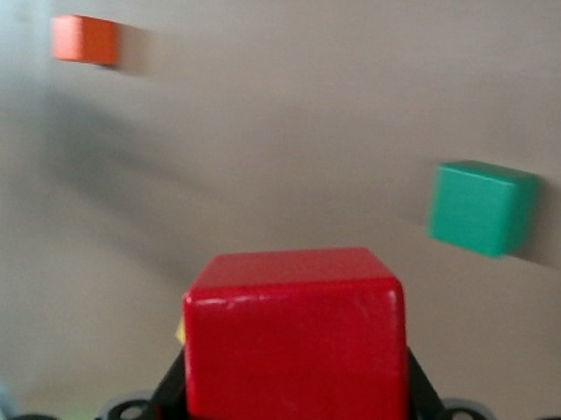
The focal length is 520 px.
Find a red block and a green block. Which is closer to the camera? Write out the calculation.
Red block: pixel (299, 353), depth ≈ 12.3 cm
Green block: pixel (484, 203), depth ≈ 30.8 cm
Compare the depths: 12.3 < 30.8
Answer: red block
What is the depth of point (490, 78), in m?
0.351
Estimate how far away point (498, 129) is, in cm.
35.1
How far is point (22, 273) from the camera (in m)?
0.801
